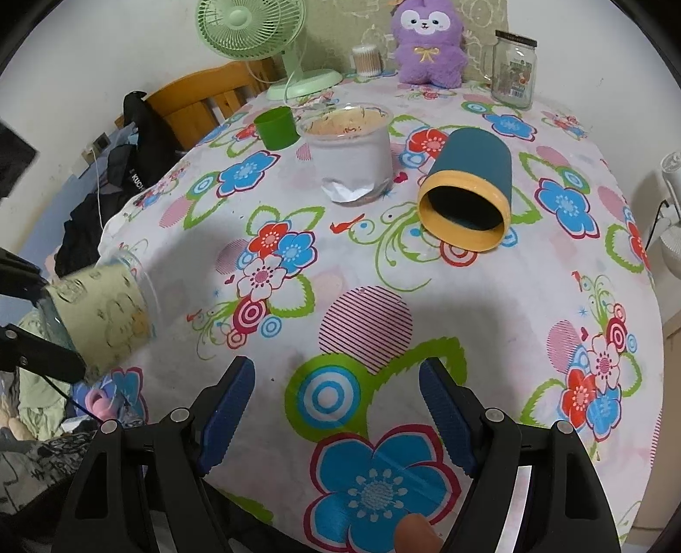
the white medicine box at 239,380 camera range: not visible
pixel of the floral table: 425,298
